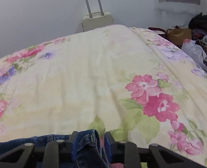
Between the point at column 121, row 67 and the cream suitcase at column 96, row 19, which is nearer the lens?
The point at column 121, row 67
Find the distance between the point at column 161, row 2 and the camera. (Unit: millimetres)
1665 millimetres
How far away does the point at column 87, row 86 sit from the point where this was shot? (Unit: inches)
12.7 inches
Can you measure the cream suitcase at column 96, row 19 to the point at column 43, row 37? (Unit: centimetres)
72.9 centimetres
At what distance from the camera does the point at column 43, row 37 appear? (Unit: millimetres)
1711 millimetres
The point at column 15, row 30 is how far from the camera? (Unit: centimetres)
157.7 centimetres
